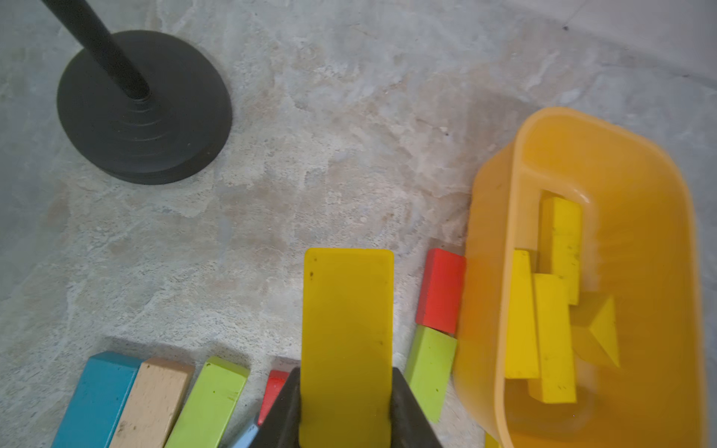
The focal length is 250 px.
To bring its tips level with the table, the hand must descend 10.0 cm.
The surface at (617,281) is 1.8 cm above the table.
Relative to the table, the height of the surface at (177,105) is 1.7 cm.
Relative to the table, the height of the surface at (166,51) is 1.6 cm.
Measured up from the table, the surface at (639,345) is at 3.1 cm.
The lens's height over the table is 20.1 cm.
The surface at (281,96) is 0.0 cm above the table.
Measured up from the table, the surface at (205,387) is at 1.6 cm.
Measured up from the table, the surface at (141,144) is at 1.6 cm.
